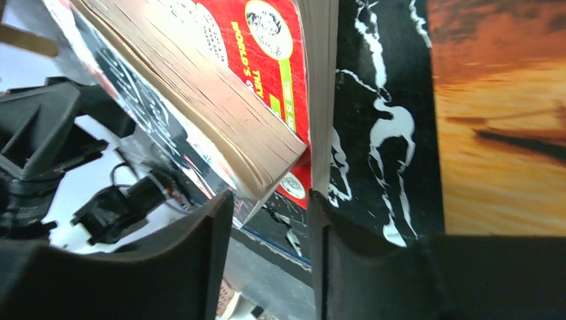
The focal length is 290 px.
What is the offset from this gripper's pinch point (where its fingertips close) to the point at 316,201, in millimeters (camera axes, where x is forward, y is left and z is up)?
(-26, -22, 1)

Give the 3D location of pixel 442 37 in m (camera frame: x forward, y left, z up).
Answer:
(0.067, -0.037, 0.029)

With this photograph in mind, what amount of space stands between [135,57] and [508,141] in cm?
15.6

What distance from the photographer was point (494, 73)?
0.06 metres

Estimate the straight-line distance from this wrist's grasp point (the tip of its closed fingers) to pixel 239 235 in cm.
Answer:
28.2

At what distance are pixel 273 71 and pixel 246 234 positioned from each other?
0.30m

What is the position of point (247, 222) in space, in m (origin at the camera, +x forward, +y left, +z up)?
(0.347, 0.043, -0.071)

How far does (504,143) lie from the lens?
0.07 m

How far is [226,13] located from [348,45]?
5.0 cm

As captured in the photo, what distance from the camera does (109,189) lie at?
508 mm

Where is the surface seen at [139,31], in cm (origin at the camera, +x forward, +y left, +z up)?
(14.5, 7.3, 6.7)

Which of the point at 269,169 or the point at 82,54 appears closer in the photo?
the point at 269,169

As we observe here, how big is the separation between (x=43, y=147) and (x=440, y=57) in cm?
27.6

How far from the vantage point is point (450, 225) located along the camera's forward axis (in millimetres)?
102

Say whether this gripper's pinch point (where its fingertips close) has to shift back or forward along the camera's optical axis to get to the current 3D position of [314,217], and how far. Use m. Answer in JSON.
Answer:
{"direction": "back", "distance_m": 0.021}

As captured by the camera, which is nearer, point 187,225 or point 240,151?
point 187,225

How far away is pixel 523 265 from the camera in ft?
0.10

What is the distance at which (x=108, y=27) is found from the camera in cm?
14.5

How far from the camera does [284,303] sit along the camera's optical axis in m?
0.51

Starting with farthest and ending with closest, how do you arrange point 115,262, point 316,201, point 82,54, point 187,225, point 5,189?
point 5,189 > point 82,54 > point 316,201 > point 187,225 > point 115,262

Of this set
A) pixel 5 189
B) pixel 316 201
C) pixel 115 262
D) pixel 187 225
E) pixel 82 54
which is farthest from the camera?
pixel 5 189

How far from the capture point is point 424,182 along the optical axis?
0.406ft

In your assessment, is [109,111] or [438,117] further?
[109,111]

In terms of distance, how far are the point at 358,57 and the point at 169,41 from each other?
0.313 feet

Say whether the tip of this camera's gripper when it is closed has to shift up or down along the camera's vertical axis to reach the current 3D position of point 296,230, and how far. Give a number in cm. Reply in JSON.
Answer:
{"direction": "down", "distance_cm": 4.3}

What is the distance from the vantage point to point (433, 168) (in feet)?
0.38
